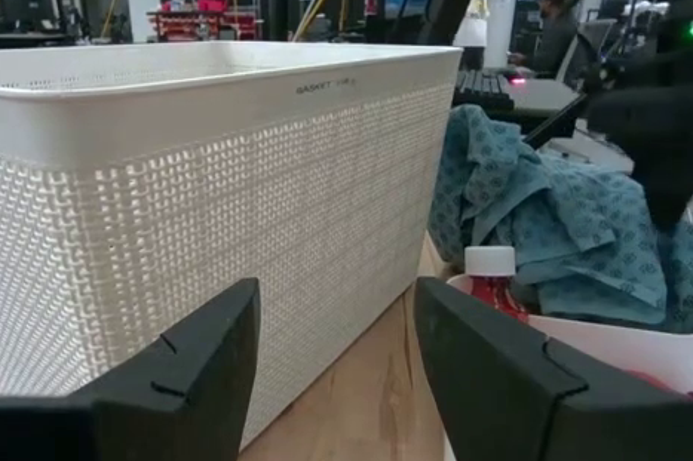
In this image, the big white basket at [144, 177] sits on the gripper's left.
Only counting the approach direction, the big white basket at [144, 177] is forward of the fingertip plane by three inches.
